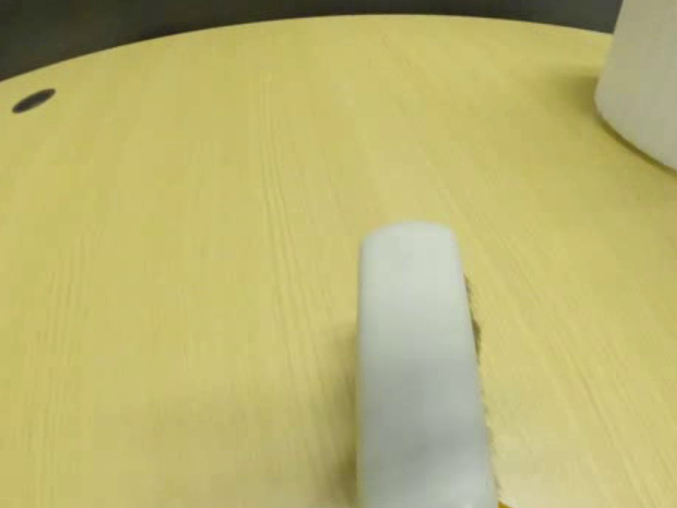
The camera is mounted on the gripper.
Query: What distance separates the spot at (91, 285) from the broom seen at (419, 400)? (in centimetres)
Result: ~23.1 cm
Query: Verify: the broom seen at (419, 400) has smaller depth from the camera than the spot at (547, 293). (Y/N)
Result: Y
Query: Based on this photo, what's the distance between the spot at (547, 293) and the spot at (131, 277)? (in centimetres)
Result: ~24.6 cm
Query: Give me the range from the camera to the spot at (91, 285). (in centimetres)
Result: ~26.7 cm
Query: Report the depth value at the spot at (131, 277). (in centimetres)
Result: ~27.0 cm
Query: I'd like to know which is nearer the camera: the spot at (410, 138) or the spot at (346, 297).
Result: the spot at (346, 297)
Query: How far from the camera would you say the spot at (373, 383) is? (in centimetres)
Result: ~13.0 cm
